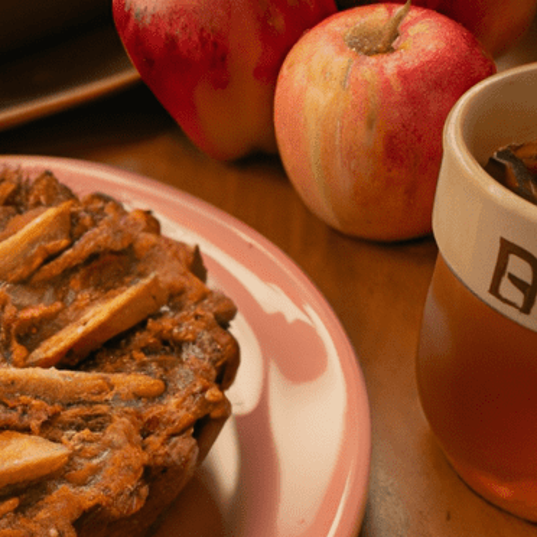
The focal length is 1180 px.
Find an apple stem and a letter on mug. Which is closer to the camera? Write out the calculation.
Apple stem: pixel (377, 36), depth ~ 37.6 cm
Letter on mug: pixel (514, 279), depth ~ 26.2 cm
Depths: 26.2 < 37.6
Answer: letter on mug
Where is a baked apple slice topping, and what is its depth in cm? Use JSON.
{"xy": [64, 386], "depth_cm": 28.8}
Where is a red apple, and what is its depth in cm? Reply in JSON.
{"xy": [220, 20], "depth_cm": 38.8}
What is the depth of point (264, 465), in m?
0.303
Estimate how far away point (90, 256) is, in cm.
32.4
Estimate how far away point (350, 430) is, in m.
0.298
